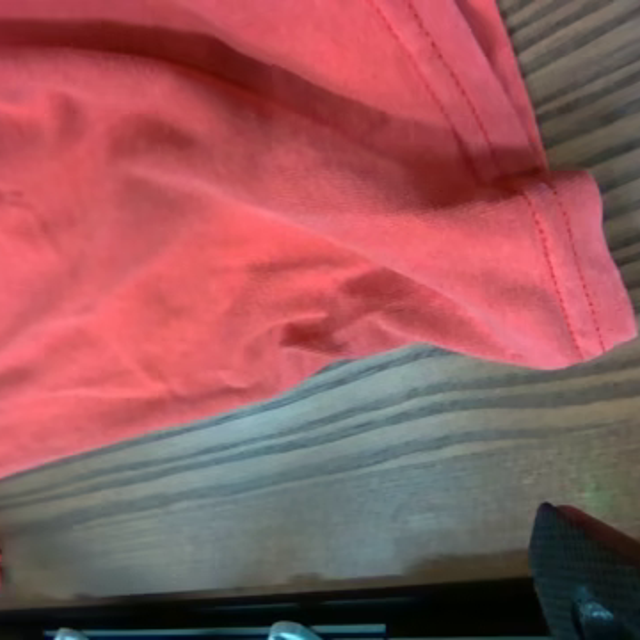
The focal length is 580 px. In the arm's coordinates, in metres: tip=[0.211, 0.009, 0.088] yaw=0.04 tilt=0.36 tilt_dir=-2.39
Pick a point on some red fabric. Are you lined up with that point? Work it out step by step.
Red fabric: at (80, 210)
Going straight down, the gripper lands at: (353, 258)
Gap right in the picture: about -0.096 m
Gap up in the picture: about -0.006 m (measured parallel to the ground, though from here the point appears above the landing spot)
Picture right, in the arm's axes = (cos(yaw), sin(yaw)) = (cos(0.04), sin(0.04)) = (0.999, 0.040)
Picture up, in the arm's axes = (-sin(yaw), cos(yaw)) = (-0.040, 0.999)
Move = gap right * picture right + gap up * picture up = -0.096 * (0.999, 0.040) + (-0.006) * (-0.040, 0.999) = (-0.096, -0.010) m
New position = tip + move = (0.211, 0.009) + (-0.096, -0.010) = (0.115, -0.001) m
Distance to move = sqrt((-0.096)^2 + (-0.010)^2) = 0.097 m
Lined up (within 0.02 m)? 0.097 >= 0.02, so no
